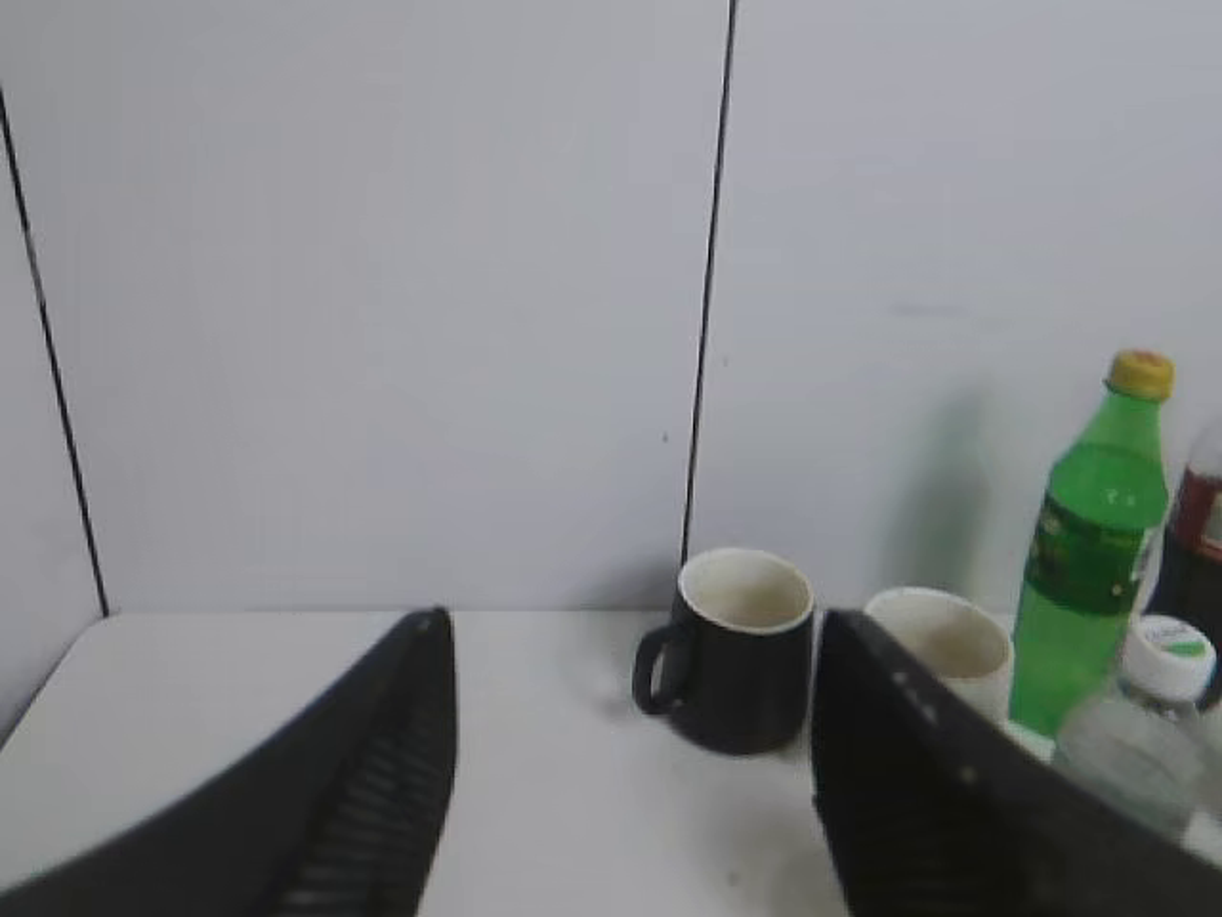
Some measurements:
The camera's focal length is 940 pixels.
How much does the bottle at [1104, 501] measure along its longest side in mm? Format: JSON
Answer: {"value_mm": 239}
At what distance from the camera does the bottle at [1104, 501] appear in mm? Format: JSON
Answer: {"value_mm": 528}
Along the viewing direction, how far away is the cup at [732, 650] in mm? Format: JSON
Answer: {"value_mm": 535}
